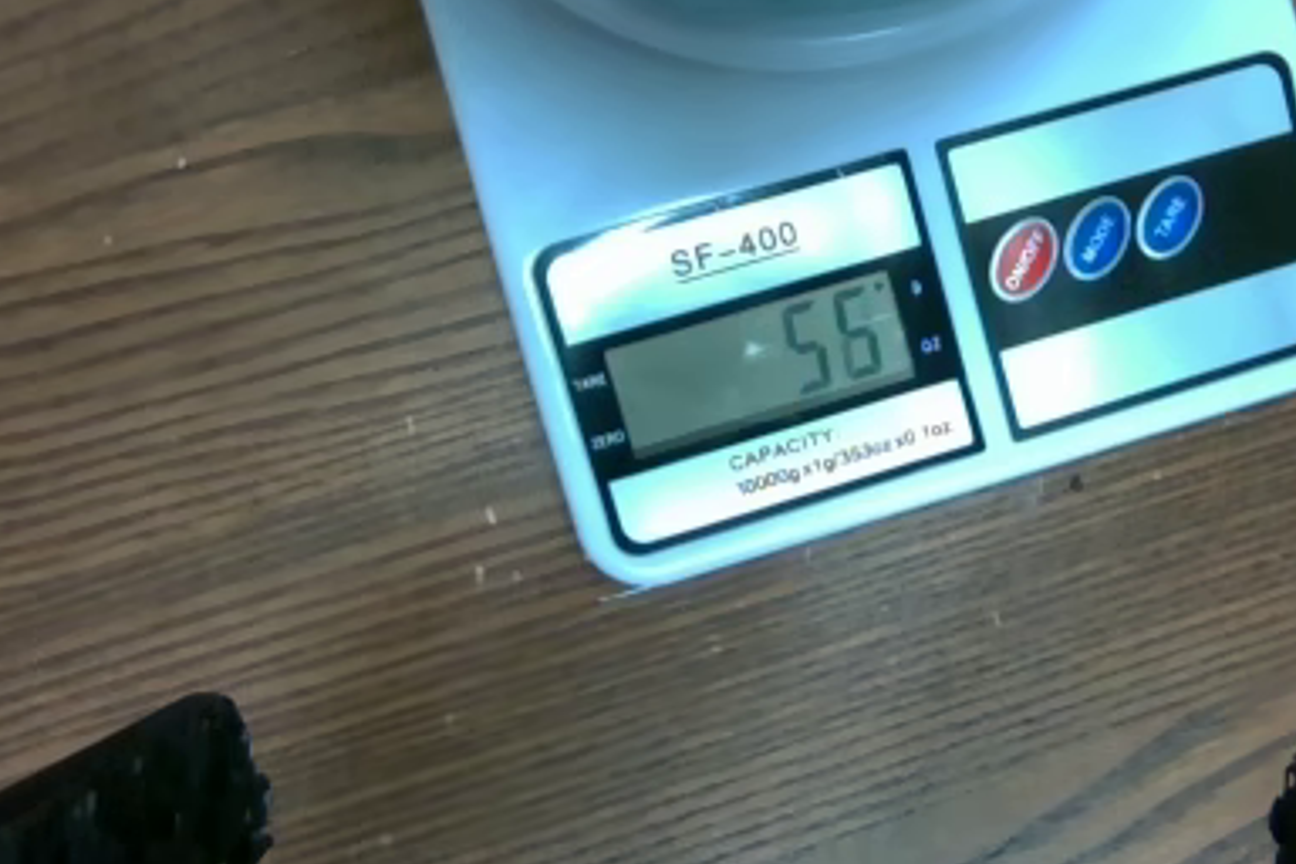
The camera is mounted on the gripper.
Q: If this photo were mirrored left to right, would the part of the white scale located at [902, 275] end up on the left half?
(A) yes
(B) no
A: A
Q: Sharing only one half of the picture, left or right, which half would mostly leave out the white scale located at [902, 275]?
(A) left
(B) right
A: A
